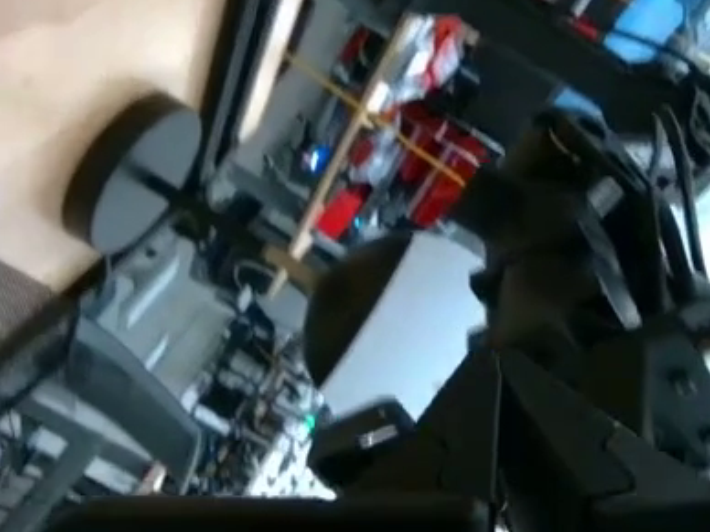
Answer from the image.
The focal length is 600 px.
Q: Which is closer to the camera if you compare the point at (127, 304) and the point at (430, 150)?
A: point at (127, 304)
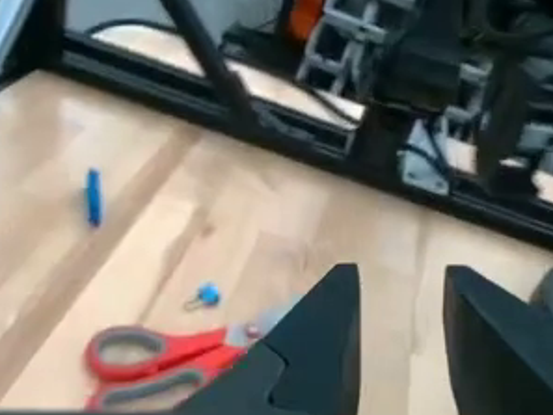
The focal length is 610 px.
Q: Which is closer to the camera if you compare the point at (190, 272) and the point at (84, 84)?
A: point at (190, 272)
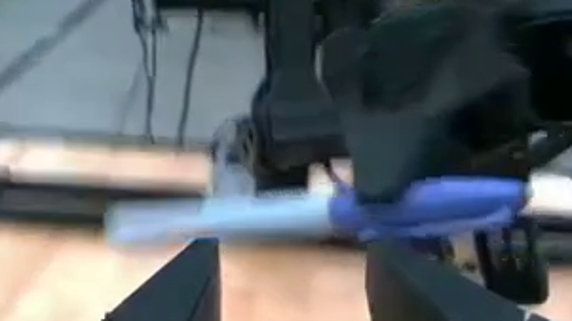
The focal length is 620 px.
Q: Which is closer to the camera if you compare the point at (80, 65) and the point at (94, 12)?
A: point at (80, 65)
